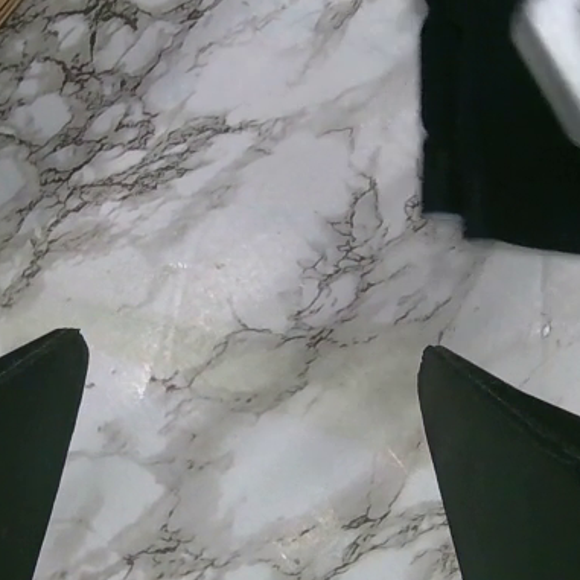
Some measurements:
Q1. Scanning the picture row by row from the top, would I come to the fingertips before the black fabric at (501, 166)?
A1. No

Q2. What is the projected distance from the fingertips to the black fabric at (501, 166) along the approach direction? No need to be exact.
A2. 15 cm

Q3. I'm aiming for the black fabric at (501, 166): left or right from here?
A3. Right

